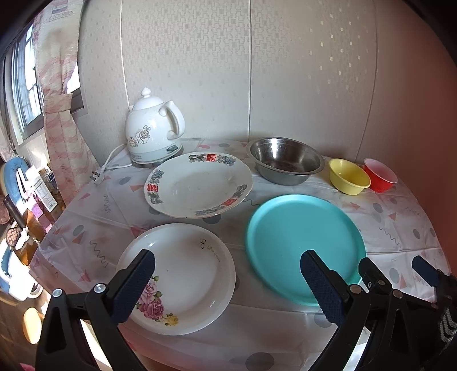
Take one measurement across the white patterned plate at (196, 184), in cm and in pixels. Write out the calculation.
Real size ≈ 19.4 cm
Opposite edges: (144, 194), (252, 176)
Size in pixels = sqrt((252 - 144)^2 + (194 - 176)^2) = 109 px
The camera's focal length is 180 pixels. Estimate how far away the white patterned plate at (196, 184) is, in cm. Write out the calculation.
Distance = focal length * real size / size in pixels = 180 * 19.4 / 109 = 32.0 cm
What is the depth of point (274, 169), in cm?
30.4
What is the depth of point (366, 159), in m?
0.36
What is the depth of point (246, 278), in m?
0.21
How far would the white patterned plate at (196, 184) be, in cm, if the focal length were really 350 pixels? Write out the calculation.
Distance = focal length * real size / size in pixels = 350 * 19.4 / 109 = 62.3 cm
